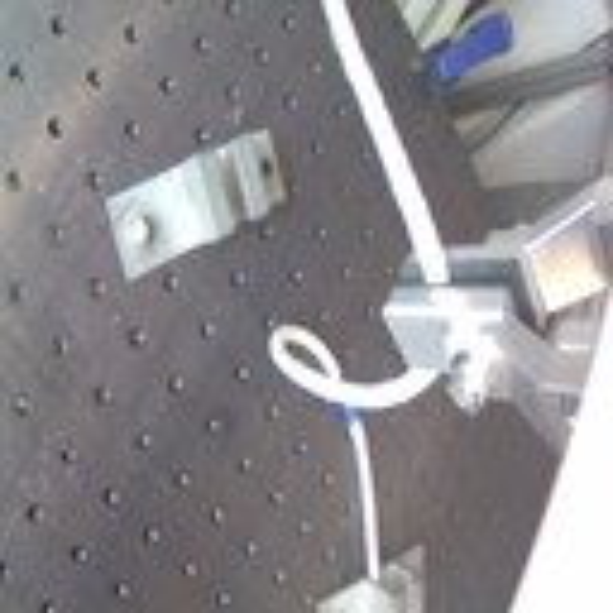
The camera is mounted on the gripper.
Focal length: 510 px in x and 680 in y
(1) In this image, which is closer: the point at (251, 112) or the point at (538, 193)?
Solution: point at (251, 112)
(2) Estimate depth: the point at (328, 495). Give it in centimetres. Roughly is fine. Digits only.
Solution: 28
(3) Please tell me the depth of the point at (284, 299) as seen from the camera. Give it in centimetres. Roughly is fine. Digits only.
Solution: 26
(4) depth from camera for the point at (203, 64)
Give it in centimetres. Roughly is fine. Digits only.
Solution: 23
(5) Tell me the depth offset from the point at (160, 529) to the point at (361, 591). Give it in centimetres. Roughly is fine. Digits only.
Solution: 6
(6) Work out how far the point at (328, 495) is from the point at (284, 299). Give it in centimetres. Roughly is fine. Digits only.
Solution: 9
(7) The point at (361, 591) to the point at (251, 112), how far? Give it in centimetres. Roughly is fine. Digits only.
Solution: 21
